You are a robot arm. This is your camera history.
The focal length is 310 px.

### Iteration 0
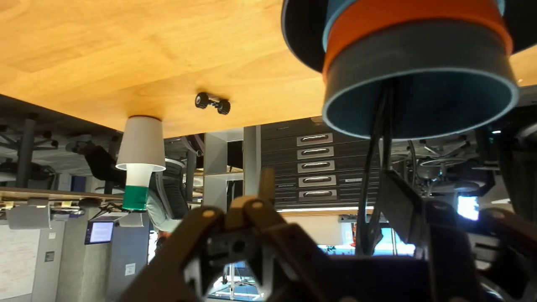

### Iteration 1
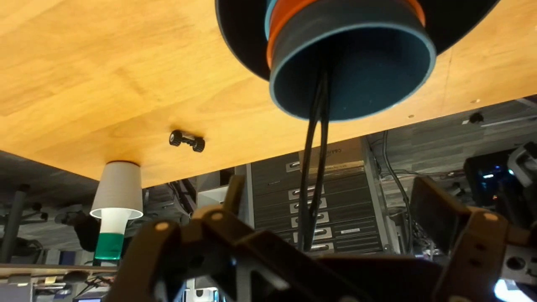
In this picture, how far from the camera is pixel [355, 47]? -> About 183mm
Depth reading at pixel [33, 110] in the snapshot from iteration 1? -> About 364mm
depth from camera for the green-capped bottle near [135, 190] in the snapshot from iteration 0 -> About 490mm
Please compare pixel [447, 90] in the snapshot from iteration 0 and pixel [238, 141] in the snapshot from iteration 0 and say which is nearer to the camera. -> Pixel [447, 90] in the snapshot from iteration 0
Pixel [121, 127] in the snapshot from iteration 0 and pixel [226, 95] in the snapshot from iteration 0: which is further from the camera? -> Pixel [121, 127] in the snapshot from iteration 0
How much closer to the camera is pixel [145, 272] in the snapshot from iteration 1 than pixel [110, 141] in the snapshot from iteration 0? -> 2889mm
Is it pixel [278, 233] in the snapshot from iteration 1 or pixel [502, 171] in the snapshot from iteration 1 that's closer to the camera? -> Pixel [278, 233] in the snapshot from iteration 1
